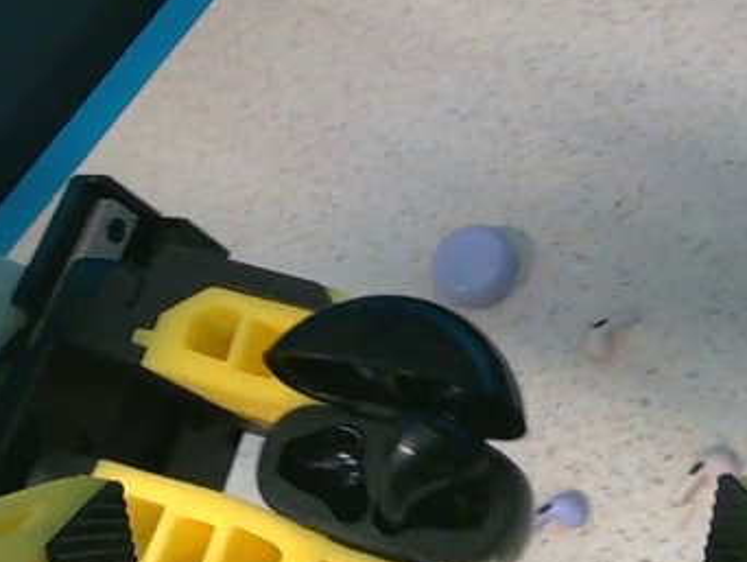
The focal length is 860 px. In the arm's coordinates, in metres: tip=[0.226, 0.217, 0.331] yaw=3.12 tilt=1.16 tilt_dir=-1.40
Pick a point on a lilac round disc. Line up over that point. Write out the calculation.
Lilac round disc: pixel (477, 259)
Spot straight below the gripper: below the picture
Error right in the picture: about -0.092 m
Error up in the picture: about 0.241 m
Picture right, in the arm's axes = (cos(yaw), sin(yaw)) = (cos(3.12), sin(3.12)) = (-1.000, 0.022)
Picture up, in the arm's axes = (-sin(yaw), cos(yaw)) = (-0.022, -1.000)
Move = error right * picture right + error up * picture up = -0.092 * (-1.000, 0.022) + 0.241 * (-0.022, -1.000) = (0.087, -0.243) m
Target = tip + move = (0.226, 0.217) + (0.087, -0.243) = (0.313, -0.026) m
Length of the move = sqrt(0.087^2 + (-0.243)^2) = 0.258 m
Already lined up (within 0.02 m)? 0.258 >= 0.02, so no
